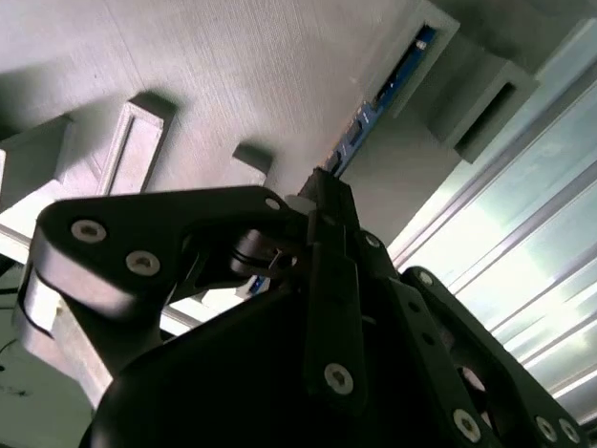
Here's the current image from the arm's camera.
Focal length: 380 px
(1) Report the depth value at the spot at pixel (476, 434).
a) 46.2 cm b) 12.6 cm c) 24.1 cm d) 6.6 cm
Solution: d
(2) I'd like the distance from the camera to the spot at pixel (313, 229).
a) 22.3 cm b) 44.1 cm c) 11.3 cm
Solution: c
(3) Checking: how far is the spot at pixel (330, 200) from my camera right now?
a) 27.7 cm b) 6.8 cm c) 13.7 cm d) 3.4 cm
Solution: c
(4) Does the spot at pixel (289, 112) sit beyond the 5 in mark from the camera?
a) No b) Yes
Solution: b
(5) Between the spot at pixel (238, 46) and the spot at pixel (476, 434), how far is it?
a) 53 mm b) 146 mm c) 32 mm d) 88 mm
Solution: b
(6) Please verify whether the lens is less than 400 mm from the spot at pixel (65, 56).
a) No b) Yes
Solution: b
